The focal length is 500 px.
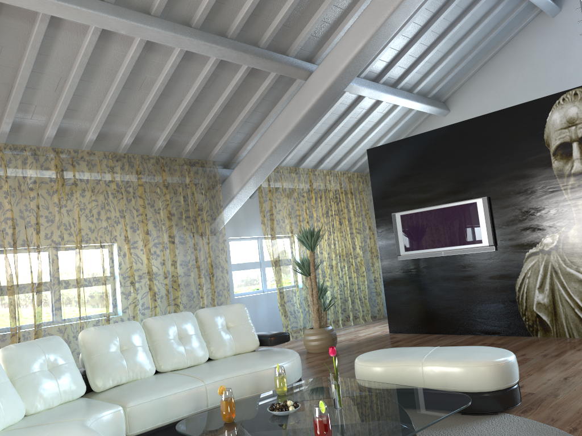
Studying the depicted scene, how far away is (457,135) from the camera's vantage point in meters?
6.22

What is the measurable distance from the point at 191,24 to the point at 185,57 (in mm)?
443

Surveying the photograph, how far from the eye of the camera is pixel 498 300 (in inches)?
232

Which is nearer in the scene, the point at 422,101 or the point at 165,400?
the point at 165,400

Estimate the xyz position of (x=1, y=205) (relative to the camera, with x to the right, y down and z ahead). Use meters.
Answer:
(-5.74, -0.24, 9.99)

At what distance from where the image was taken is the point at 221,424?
2.58 m

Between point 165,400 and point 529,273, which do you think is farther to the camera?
point 529,273

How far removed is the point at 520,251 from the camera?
224 inches

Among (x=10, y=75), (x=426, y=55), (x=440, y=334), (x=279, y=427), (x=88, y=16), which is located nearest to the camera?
(x=279, y=427)

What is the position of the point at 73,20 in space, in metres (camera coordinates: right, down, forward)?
(-1.73, -1.57, 4.00)

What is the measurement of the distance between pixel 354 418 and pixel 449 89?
6669 mm

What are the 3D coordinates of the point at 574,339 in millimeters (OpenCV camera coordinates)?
(2936, 1261, 5212)

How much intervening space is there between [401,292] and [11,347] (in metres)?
4.95

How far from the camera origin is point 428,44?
22.1 ft

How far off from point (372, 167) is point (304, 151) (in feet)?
3.84

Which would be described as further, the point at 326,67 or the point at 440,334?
the point at 440,334

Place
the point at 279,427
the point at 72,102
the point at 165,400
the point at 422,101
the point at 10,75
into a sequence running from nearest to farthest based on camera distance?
the point at 279,427 < the point at 165,400 < the point at 10,75 < the point at 72,102 < the point at 422,101

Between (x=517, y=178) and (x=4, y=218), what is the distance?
9.23 metres

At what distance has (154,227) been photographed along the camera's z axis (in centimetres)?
1127

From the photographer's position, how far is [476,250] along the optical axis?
6031 mm

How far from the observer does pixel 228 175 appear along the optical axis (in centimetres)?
706

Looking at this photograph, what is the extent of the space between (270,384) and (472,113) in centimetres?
582

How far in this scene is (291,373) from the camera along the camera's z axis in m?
3.86
